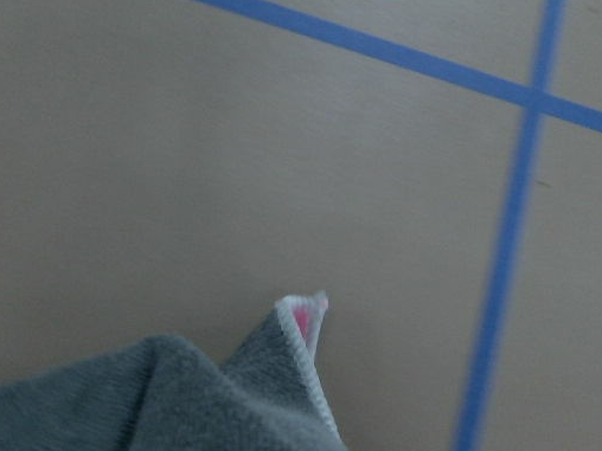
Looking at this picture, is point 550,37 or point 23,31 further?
point 550,37

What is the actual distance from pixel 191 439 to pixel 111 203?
10.3 centimetres

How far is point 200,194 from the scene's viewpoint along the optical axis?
0.703 feet

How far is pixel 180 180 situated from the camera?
0.702 feet

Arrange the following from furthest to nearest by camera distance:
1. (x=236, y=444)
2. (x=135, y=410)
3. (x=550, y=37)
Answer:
(x=550, y=37) > (x=135, y=410) > (x=236, y=444)

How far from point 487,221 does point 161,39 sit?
0.15m

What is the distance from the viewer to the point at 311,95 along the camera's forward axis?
230 mm

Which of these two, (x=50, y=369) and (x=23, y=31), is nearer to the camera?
(x=50, y=369)

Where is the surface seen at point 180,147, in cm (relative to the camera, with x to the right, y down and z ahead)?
(-4.7, -3.1, 21.6)

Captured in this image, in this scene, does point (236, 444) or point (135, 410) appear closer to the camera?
point (236, 444)

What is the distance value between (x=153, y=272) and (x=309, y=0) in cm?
13.4

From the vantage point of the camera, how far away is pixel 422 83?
0.24 meters

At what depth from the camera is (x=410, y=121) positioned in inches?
9.27

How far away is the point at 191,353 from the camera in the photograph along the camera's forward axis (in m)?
0.17

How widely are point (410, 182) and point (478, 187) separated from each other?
31 millimetres

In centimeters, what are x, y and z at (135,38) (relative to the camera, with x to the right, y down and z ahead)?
(-6.6, -7.5, 22.2)

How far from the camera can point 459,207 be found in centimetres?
23.2

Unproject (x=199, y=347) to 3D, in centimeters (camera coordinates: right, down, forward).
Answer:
(-3.8, 4.5, 20.3)

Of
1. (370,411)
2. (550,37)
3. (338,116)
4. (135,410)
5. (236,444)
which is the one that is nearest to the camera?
(236,444)

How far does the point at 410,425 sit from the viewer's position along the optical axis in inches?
8.31

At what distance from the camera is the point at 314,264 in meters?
0.22

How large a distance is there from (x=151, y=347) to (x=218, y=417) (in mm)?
51

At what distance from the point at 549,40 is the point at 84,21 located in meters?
0.20
